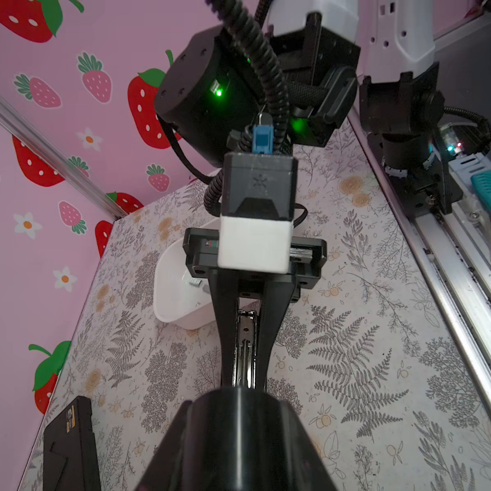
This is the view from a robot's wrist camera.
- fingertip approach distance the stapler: 0.08 metres
